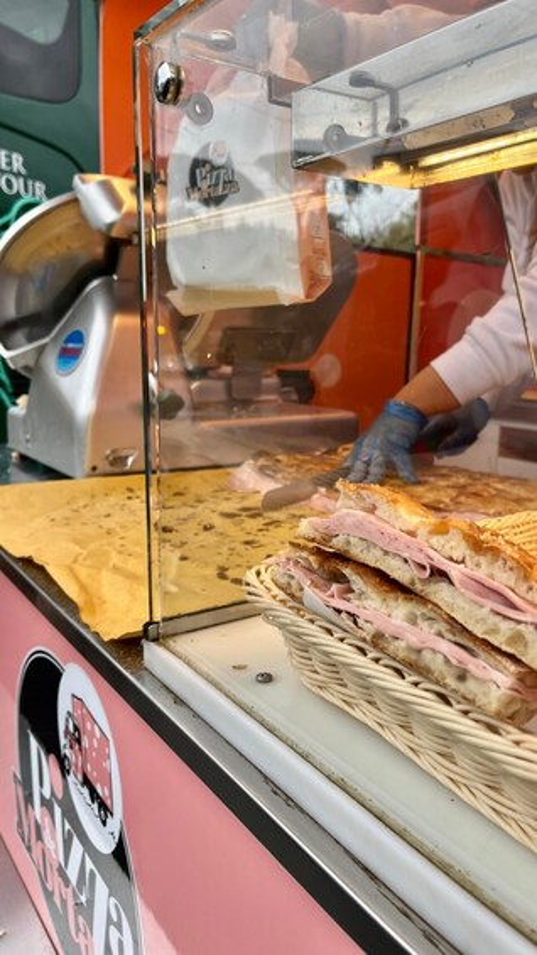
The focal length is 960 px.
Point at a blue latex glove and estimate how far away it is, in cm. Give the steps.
Location: (387, 445)
Edge pixels: (360, 482), (414, 408)
Size in pixels = √((414 − 360)² + (482 − 408)²) = 92 px
Real size ≈ 15.0 cm
Depth = focal length × real size ÷ size in pixels = 960 × 15.0 ÷ 92 = 156.5 cm
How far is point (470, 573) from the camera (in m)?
0.792
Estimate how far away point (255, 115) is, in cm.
112.2
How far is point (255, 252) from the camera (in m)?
1.139
